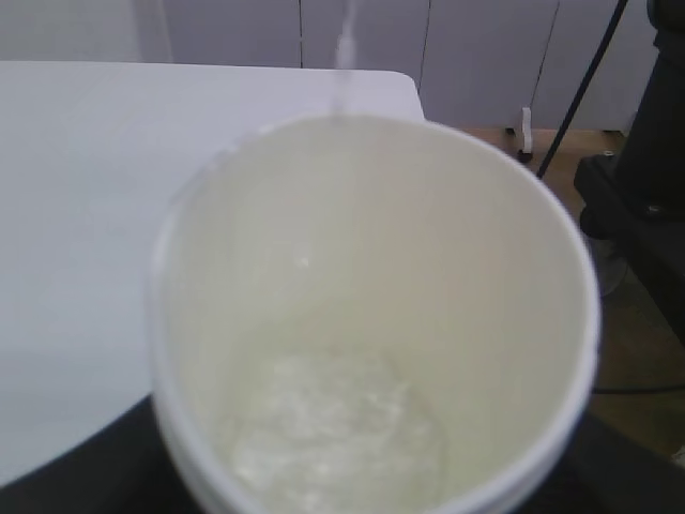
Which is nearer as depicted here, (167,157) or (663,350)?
(167,157)

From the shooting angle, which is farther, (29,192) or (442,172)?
(29,192)

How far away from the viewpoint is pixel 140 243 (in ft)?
1.162

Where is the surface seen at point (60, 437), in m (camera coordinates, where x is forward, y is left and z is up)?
(0.243, 0.129, -0.091)

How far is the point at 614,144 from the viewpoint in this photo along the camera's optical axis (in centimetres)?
202.7

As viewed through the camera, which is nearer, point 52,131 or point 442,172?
point 442,172

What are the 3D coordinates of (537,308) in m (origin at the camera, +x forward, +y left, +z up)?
(0.099, -0.036, -0.013)

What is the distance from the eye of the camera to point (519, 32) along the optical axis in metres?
1.757

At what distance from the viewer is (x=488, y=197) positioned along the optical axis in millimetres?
109

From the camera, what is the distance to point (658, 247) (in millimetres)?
298

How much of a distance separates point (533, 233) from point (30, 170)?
0.429 meters

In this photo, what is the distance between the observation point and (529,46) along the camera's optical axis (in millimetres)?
1792

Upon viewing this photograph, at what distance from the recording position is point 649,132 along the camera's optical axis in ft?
1.052

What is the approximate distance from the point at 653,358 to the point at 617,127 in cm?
110.7

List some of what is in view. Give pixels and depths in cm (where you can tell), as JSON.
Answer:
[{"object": "little water", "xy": [333, 439]}, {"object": "paper cup", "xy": [375, 269], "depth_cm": 13.7}, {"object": "dark stand", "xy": [642, 214], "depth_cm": 32.2}]

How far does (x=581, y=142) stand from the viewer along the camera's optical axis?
2.026 m

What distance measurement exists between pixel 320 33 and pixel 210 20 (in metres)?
0.336

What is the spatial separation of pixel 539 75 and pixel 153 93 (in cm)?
165.6
